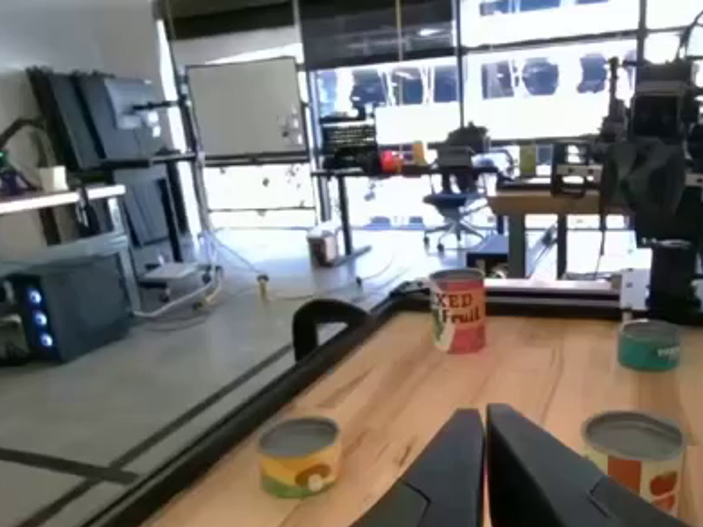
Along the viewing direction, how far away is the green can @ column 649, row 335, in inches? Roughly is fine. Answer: about 24in
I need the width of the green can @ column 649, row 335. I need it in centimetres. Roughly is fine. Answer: about 6cm
